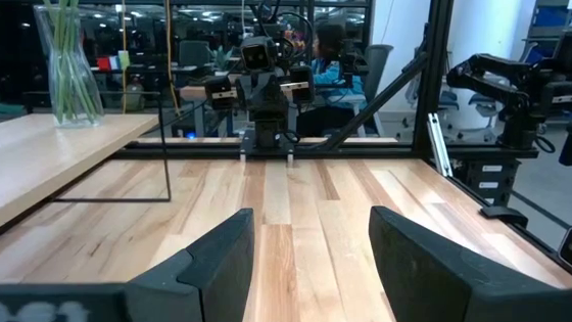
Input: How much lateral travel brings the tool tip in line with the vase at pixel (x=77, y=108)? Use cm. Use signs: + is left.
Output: 28.3
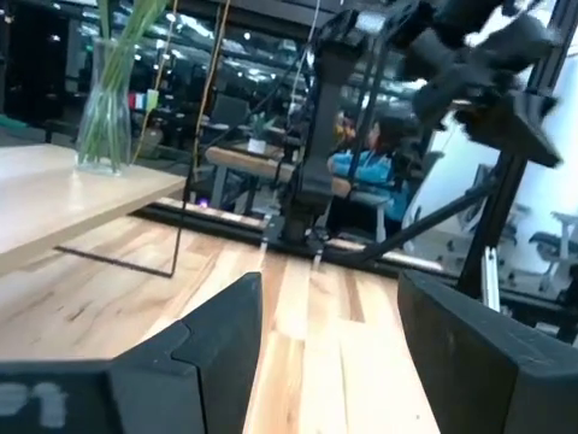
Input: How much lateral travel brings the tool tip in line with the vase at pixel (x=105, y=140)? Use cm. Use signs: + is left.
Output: 23.4
